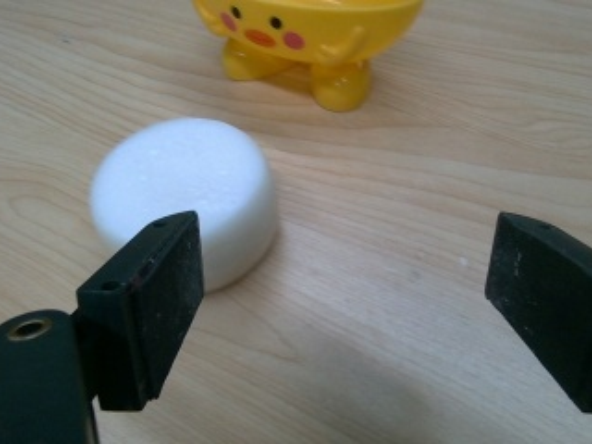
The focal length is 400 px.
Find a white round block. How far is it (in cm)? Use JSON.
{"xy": [189, 165], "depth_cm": 14.1}
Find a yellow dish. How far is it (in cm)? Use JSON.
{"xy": [330, 34], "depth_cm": 17.2}
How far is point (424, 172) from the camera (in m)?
0.184
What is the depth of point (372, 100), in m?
0.214
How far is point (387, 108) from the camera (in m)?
0.210
